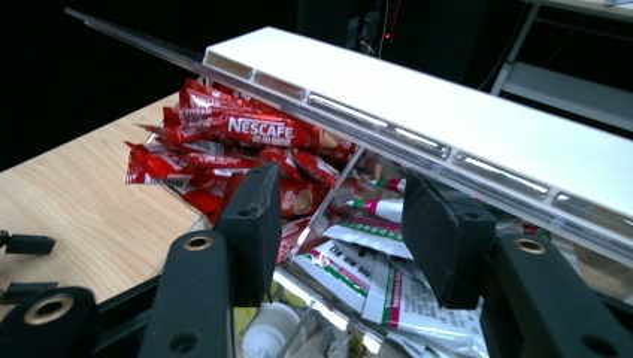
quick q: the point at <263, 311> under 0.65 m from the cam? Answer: Yes
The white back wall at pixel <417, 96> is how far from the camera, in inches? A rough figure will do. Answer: 7 in
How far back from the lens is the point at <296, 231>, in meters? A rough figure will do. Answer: 0.18 m
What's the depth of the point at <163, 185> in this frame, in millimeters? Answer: 193 mm
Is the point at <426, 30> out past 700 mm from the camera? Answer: Yes
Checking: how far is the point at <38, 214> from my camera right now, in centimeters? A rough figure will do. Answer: 43 cm
